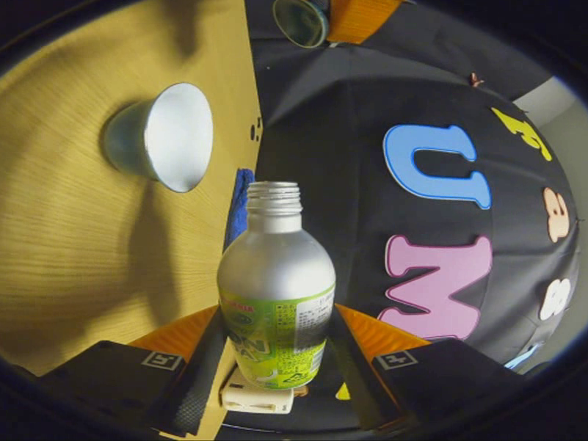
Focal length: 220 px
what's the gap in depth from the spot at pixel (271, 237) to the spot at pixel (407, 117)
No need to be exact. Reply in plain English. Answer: About 41 cm further away.
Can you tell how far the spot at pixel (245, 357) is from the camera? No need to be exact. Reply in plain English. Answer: Roughly 11 cm.
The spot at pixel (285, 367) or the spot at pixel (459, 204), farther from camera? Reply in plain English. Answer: The spot at pixel (459, 204), I'd say.
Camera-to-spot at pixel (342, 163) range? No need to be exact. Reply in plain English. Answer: Depth: 56 cm.
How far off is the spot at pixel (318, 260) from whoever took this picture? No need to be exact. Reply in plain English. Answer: 11 cm.
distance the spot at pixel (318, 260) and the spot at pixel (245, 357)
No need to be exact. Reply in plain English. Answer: Roughly 8 cm.
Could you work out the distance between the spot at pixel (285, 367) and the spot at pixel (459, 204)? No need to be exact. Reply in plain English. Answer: 61 cm or so.
